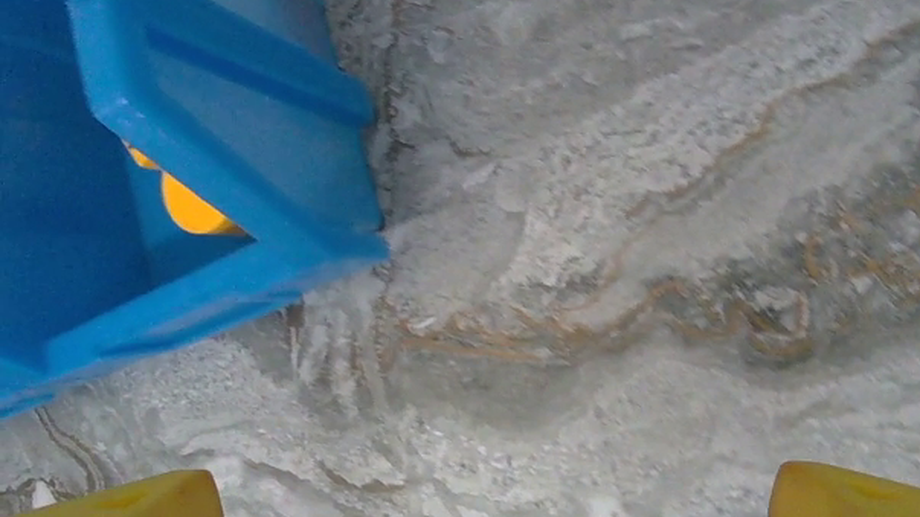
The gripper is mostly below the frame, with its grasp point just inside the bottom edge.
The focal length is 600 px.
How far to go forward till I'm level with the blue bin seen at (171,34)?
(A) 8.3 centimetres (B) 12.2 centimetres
(A) 8.3 centimetres
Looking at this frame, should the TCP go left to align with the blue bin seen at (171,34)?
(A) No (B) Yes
(B) Yes
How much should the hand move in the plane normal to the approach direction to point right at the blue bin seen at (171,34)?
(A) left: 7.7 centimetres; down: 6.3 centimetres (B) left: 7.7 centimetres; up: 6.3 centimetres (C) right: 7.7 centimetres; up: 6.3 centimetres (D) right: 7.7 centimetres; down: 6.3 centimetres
(B) left: 7.7 centimetres; up: 6.3 centimetres
